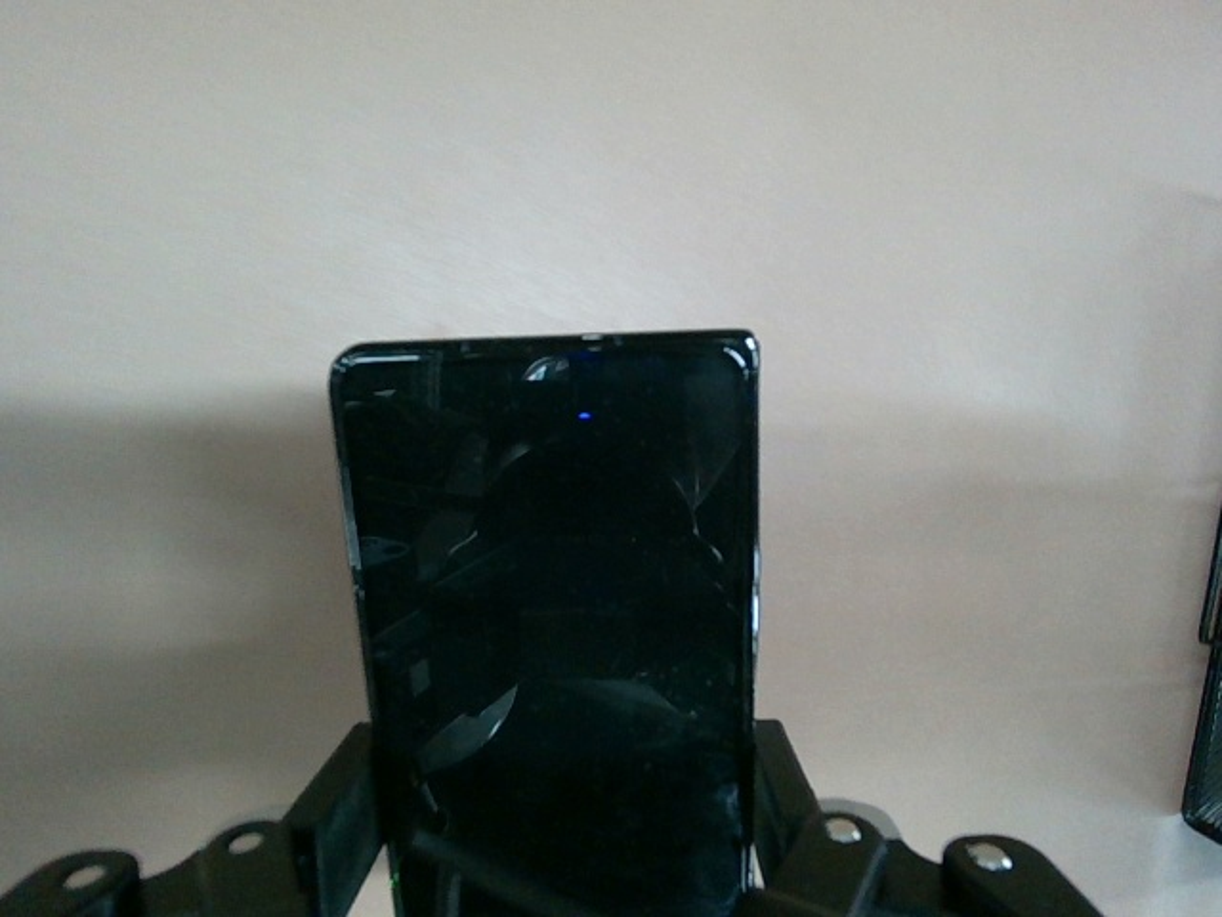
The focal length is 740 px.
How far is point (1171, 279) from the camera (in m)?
0.354
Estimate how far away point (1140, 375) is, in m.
0.355
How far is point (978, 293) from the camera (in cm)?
31.4
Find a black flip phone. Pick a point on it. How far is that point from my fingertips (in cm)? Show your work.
Where the fingertips would meet: pixel (570, 746), depth: about 16.4 cm
Black flip phone: pixel (554, 505), depth: about 12.6 cm
Ahead = object depth - fingertip depth = 12.6 - 16.4 = -3.8 cm
Right of the fingertips: about 0.0 cm
Down from the fingertips: about -5.6 cm
Total distance = sqrt(ahead^2 + right^2 + down^2) = sqrt((-3.8)^2 + 0.0^2 + (-5.6)^2) = 6.8 cm
